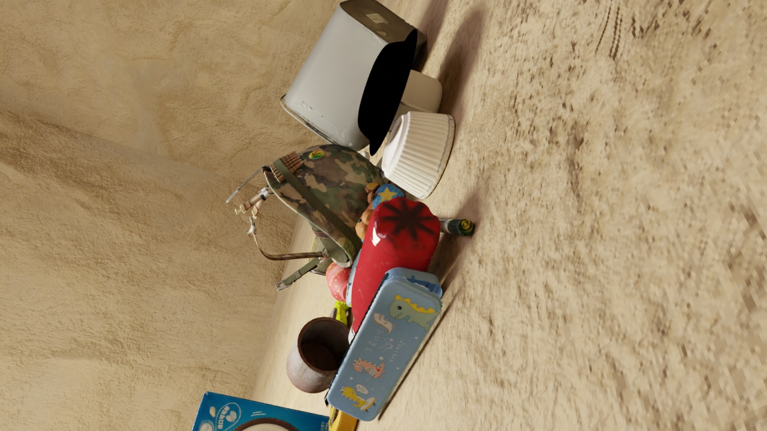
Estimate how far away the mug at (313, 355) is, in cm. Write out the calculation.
Edge pixels: (334, 318), (299, 390)
Actual span ~ 12.6 cm
Span in the image = sqrt((334 - 299)**2 + (390 - 318)**2) = 80 px
Focal length ~ 550 px
Depth = focal length * actual span / span in the image = 550 * 12.6 / 80 = 86.6 cm
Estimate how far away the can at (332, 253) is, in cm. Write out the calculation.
Edge pixels: (309, 271), (361, 241)
Actual span ~ 11.2 cm
Span in the image = sqrt((361 - 309)**2 + (271 - 241)**2) = 60 px
Depth = focal length * actual span / span in the image = 550 * 11.2 / 60 = 102.7 cm
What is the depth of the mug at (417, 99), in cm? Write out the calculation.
Edge pixels: (412, 70), (393, 123)
Actual span ~ 8.3 cm
Span in the image = sqrt((412 - 393)**2 + (123 - 70)**2) = 56 px
Depth = focal length * actual span / span in the image = 550 * 8.3 / 56 = 81.5 cm
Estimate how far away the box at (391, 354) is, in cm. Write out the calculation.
Edge pixels: (423, 272), (350, 416)
Actual span ~ 16.9 cm
Span in the image = sqrt((423 - 350)**2 + (416 - 272)**2) = 161 px
Depth = focal length * actual span / span in the image = 550 * 16.9 / 161 = 57.7 cm
